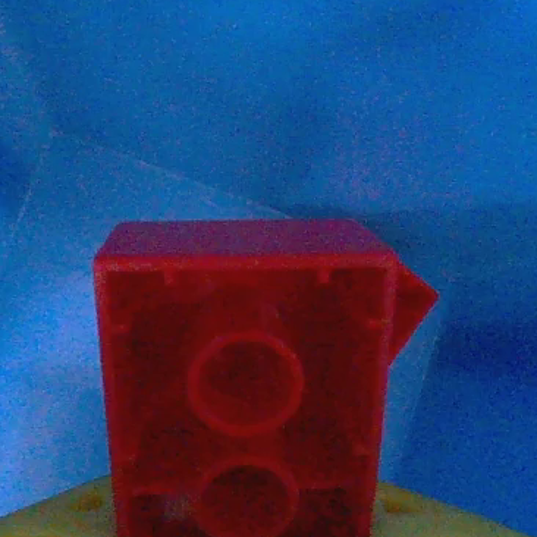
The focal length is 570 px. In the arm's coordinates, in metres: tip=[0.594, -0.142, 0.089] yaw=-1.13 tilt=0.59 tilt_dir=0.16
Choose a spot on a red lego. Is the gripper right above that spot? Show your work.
Red lego: at (242, 433)
Going straight down, the gripper lands at: (242, 509)
Gap right in the picture ~ -0.005 m
Gap up in the picture ~ 0.017 m
Picture right, in the arm's axes = (cos(yaw), sin(yaw)) = (cos(-1.13), sin(-1.13)) = (0.427, -0.904)
Picture up, in the arm's axes = (-sin(yaw), cos(yaw)) = (0.904, 0.427)
Move = gap right * picture right + gap up * picture up = -0.005 * (0.427, -0.904) + 0.017 * (0.904, 0.427) = (0.013, 0.012) m
New position = tip + move = (0.594, -0.142) + (0.013, 0.012) = (0.607, -0.130) m
Distance to move = sqrt(0.013**2 + 0.012**2) = 0.018 m
Lined up (within 0.02 m)? 0.018 < 0.02, so yes
